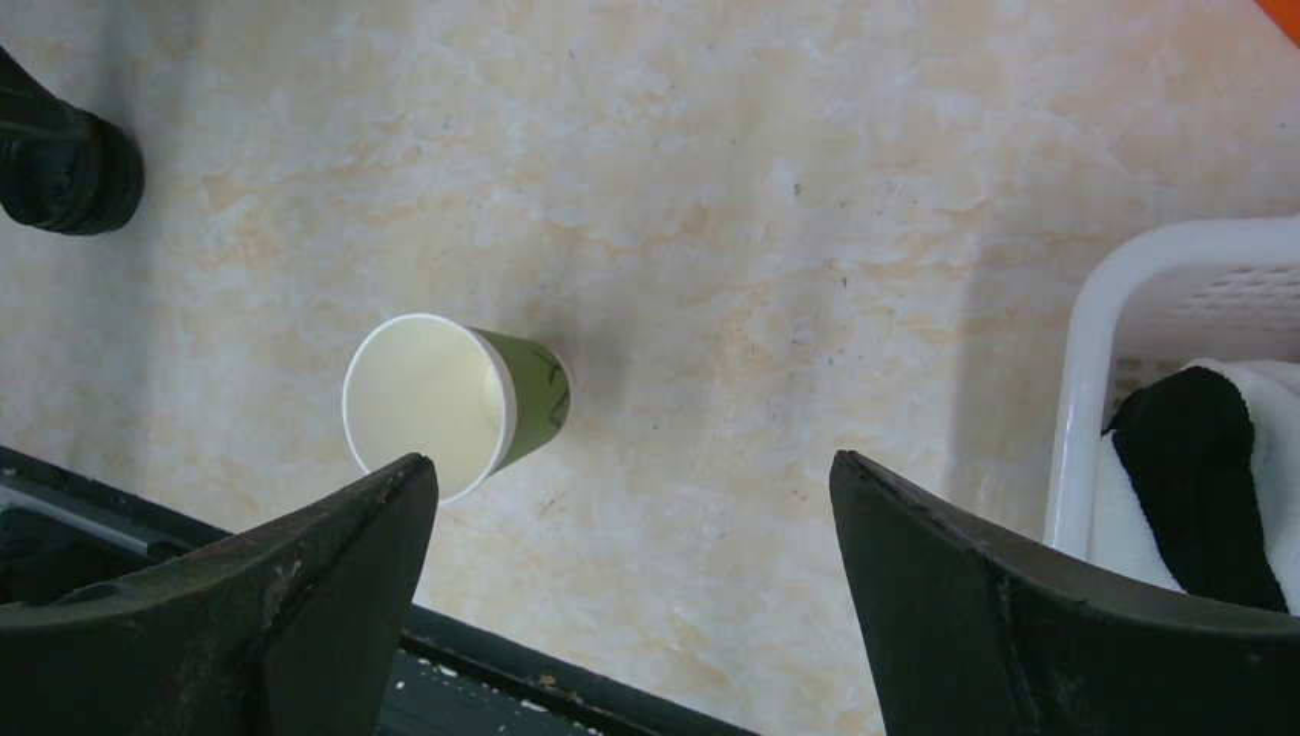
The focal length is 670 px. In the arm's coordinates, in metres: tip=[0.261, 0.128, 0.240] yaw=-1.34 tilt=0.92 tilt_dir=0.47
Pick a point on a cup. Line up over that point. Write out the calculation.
Cup: at (453, 387)
Spot straight below the gripper: (759, 415)
Gap right in the picture ≈ -0.171 m
Gap up in the picture ≈ 0.015 m
Picture right, in the arm's axes = (cos(yaw), sin(yaw)) = (cos(-1.34), sin(-1.34)) = (0.229, -0.973)
Picture up, in the arm's axes = (-sin(yaw), cos(yaw)) = (0.973, 0.229)
Move = gap right · picture right + gap up · picture up = -0.171 · (0.229, -0.973) + 0.015 · (0.973, 0.229) = (-0.025, 0.170) m
New position = tip + move = (0.261, 0.128) + (-0.025, 0.170) = (0.236, 0.298) m
Distance to move = √((-0.025)² + 0.170²) = 0.172 m
Already lined up (within 0.02 m)? 0.172 ≥ 0.02, so no
